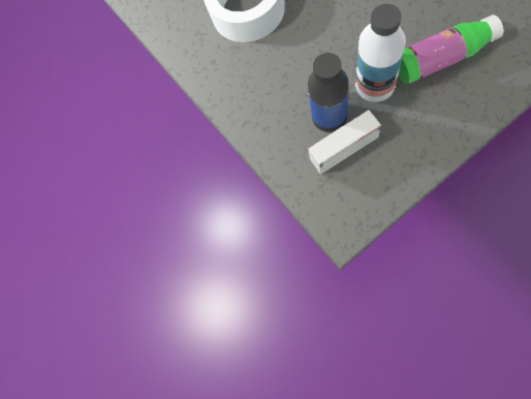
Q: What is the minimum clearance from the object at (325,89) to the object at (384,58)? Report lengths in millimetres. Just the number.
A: 25
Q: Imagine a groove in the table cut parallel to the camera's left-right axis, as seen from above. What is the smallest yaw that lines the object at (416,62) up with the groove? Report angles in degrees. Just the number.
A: 22
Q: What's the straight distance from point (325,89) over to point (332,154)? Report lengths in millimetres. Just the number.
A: 84
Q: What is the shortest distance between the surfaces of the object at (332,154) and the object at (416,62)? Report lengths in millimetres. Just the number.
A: 68
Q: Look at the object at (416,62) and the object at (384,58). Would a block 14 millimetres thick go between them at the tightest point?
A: No.
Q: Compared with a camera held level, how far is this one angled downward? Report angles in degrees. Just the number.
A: 74
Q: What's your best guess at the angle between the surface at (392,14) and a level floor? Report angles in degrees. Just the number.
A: 0
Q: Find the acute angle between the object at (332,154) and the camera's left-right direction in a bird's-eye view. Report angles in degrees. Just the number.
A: 32
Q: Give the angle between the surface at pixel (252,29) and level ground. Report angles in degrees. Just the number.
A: 90
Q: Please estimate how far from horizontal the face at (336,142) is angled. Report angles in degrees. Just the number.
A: 0
